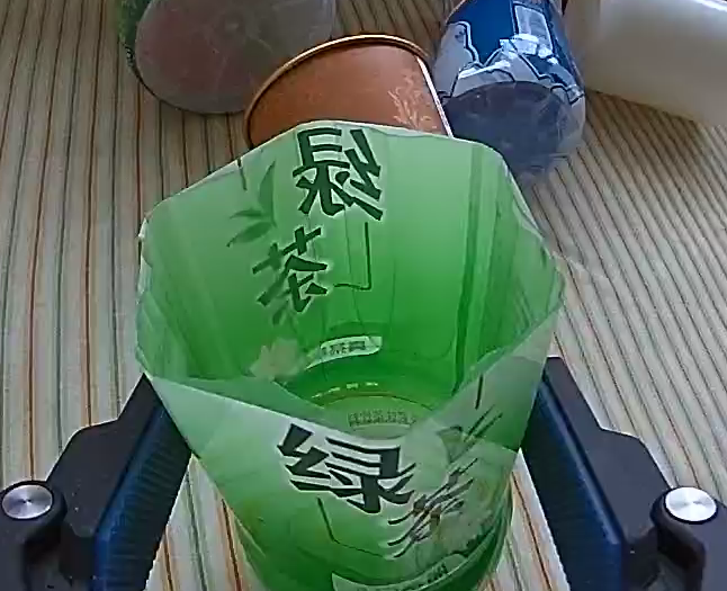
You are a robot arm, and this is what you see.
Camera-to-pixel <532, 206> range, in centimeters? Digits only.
30
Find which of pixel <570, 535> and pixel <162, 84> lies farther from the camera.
pixel <162, 84>
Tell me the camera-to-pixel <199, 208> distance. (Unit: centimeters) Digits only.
11
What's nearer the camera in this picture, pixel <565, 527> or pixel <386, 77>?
pixel <565, 527>
